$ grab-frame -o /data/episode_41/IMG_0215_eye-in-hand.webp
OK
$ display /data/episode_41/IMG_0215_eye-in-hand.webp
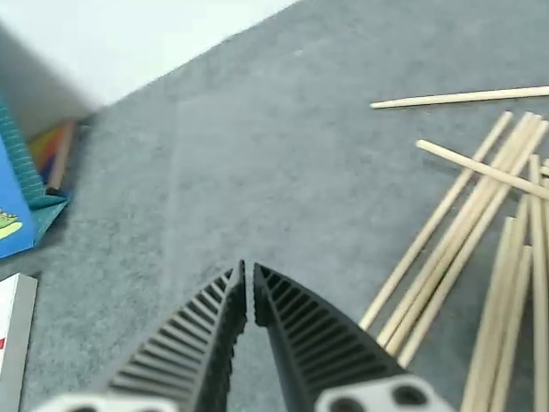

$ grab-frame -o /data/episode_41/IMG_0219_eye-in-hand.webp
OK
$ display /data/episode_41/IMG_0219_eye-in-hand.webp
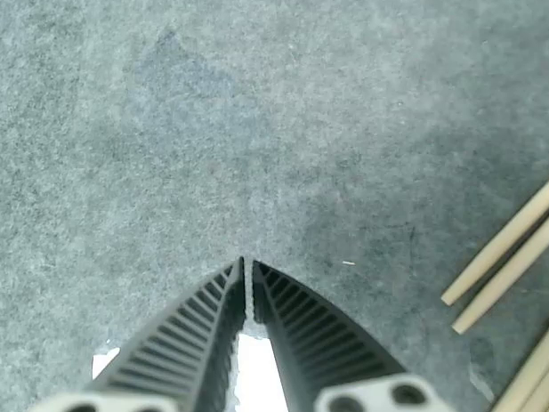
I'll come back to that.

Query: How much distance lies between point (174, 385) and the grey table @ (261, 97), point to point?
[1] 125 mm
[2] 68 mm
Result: 1
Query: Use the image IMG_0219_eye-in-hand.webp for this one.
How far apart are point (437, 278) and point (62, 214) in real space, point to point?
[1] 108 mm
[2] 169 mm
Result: 2
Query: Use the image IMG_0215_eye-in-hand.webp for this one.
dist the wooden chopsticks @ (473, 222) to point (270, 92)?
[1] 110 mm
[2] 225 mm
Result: 2
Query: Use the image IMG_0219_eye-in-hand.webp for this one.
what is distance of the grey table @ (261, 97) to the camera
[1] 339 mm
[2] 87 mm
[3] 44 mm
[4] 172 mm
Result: 4
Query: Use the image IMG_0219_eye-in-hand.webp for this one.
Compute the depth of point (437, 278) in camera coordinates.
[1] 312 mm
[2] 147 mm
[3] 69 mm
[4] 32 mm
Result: 2
